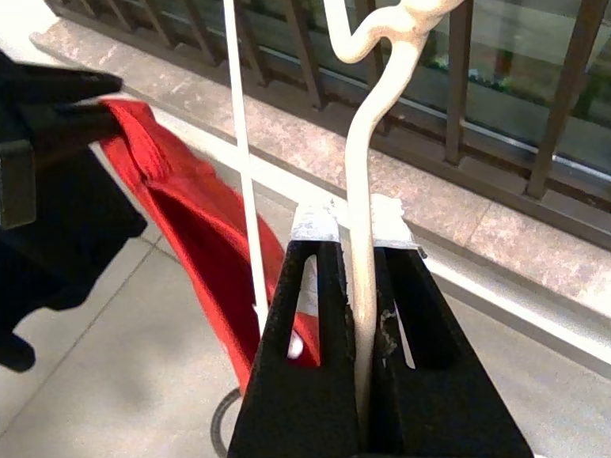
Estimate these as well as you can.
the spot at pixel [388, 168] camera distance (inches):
35
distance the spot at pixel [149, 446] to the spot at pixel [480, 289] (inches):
29
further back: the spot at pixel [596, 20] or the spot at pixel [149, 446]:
spot at pixel [149, 446]
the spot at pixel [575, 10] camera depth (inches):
21
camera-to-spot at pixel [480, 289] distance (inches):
39
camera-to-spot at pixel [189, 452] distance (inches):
40
